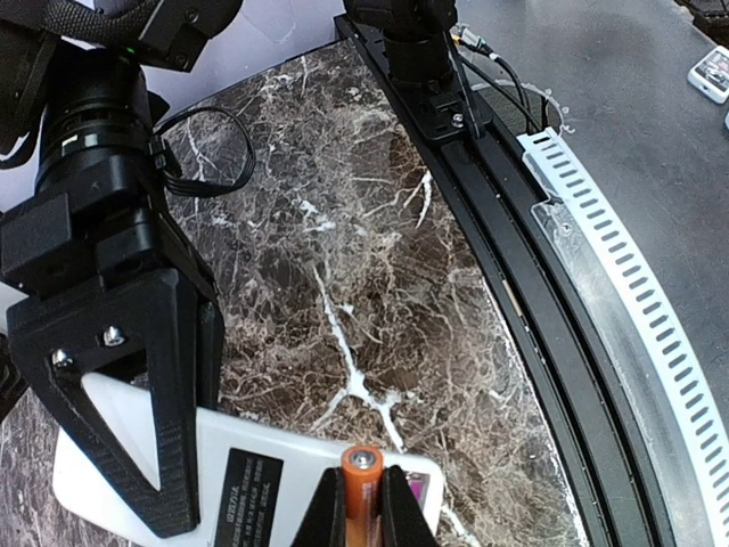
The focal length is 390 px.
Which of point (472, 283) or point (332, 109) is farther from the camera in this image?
point (332, 109)

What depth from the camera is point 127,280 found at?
0.098 metres

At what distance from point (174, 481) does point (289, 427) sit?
172 mm

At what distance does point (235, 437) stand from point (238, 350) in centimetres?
19.6

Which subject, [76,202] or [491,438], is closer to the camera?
[76,202]

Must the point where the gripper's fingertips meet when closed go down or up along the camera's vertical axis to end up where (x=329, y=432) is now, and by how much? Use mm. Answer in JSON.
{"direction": "down", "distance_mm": 53}

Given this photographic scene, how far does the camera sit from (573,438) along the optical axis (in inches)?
8.39

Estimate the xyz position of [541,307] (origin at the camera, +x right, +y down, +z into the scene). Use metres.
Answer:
(0.132, 0.023, 0.254)

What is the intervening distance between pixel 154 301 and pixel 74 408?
4.5 cm

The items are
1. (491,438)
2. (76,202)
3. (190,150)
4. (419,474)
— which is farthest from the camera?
(190,150)

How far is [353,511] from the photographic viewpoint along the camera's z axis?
0.083 m

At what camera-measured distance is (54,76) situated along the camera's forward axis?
12.0 cm

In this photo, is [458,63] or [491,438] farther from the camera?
[458,63]

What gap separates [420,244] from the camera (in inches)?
11.69

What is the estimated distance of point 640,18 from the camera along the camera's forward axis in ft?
1.176

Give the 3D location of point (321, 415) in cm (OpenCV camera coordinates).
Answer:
(-2.3, 9.7, 25.9)

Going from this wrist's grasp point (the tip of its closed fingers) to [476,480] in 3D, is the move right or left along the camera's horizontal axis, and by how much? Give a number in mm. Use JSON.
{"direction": "right", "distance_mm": 75}

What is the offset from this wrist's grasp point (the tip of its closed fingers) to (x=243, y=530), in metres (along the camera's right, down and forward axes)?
(-0.036, 0.023, 0.005)

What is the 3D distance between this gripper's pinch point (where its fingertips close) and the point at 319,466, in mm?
19

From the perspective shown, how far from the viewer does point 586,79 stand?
12.98 inches

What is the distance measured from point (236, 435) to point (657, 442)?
0.259 metres

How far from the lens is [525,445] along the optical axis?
0.218 metres

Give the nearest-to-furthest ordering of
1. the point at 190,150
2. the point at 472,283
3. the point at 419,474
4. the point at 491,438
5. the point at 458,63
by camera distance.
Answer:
the point at 419,474
the point at 491,438
the point at 472,283
the point at 458,63
the point at 190,150

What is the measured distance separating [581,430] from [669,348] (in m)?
0.090

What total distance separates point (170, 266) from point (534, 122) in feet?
1.117

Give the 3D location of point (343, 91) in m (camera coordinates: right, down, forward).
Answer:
(-0.013, -0.202, 0.400)

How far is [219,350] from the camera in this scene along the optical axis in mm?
143
